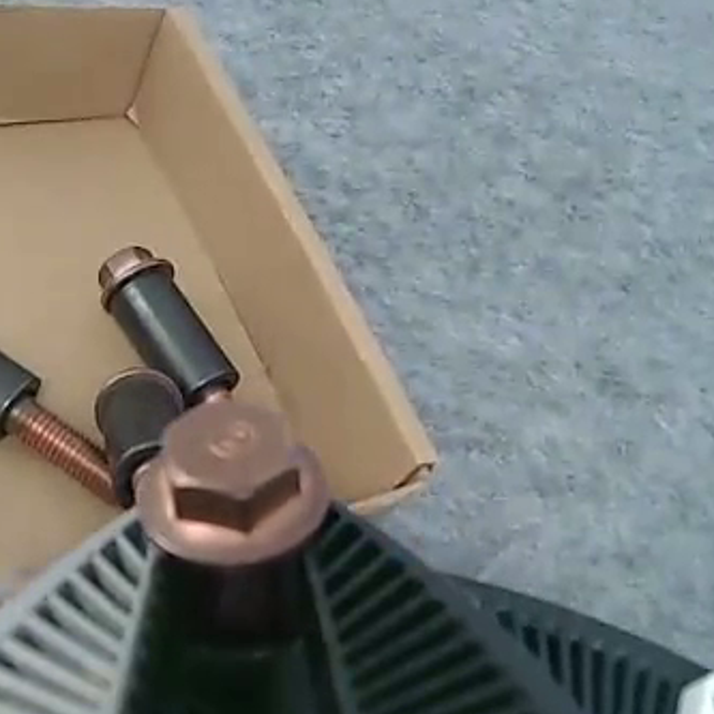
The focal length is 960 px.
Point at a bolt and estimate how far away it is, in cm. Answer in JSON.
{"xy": [239, 481], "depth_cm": 10.5}
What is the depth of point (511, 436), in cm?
26.9
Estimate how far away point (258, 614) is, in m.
0.113
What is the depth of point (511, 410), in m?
0.273
